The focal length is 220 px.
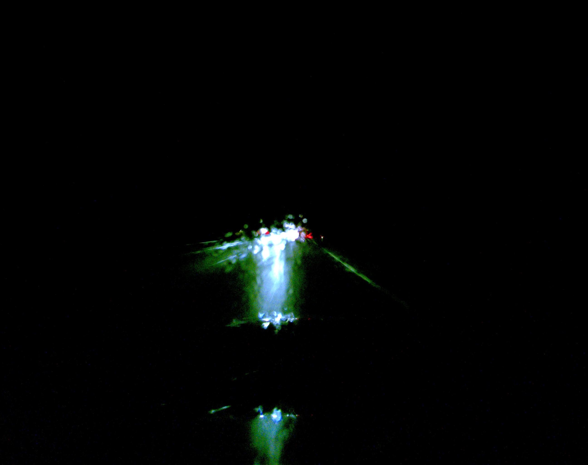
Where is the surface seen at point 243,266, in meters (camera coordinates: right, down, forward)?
(-2.26, 1.46, 9.16)

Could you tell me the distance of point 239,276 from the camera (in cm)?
724

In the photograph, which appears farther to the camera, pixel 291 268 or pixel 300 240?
pixel 300 240

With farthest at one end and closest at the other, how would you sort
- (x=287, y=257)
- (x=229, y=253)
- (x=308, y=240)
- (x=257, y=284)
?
(x=308, y=240) > (x=229, y=253) > (x=287, y=257) > (x=257, y=284)

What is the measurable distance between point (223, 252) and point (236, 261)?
17.0 ft

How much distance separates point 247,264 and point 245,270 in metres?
1.69

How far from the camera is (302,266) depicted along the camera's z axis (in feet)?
29.7

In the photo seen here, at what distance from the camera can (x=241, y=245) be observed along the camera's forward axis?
24.6 m

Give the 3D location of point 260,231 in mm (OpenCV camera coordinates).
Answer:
(-7996, 116, 46989)

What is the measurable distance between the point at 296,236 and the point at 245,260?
691 inches

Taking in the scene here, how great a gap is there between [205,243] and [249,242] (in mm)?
9269

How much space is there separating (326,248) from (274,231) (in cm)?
1249

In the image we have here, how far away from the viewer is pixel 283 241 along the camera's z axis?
2863cm

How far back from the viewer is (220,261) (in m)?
11.6

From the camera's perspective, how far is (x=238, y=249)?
63.9 feet

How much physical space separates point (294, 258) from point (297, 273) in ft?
13.6

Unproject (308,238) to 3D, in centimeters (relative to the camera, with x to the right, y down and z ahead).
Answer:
(132, 90, 2879)

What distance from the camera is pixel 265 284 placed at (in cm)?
641

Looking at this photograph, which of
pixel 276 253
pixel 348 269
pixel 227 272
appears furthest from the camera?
pixel 276 253

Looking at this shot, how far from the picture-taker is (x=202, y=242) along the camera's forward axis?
1725cm

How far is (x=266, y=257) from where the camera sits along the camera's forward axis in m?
12.7

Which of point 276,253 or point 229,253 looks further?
point 229,253
